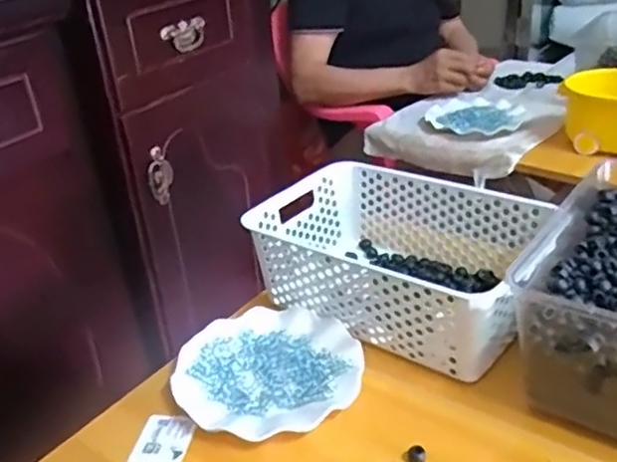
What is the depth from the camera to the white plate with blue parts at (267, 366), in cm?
64.8
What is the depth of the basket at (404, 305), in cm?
72.9
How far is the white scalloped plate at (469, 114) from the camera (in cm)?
124.6
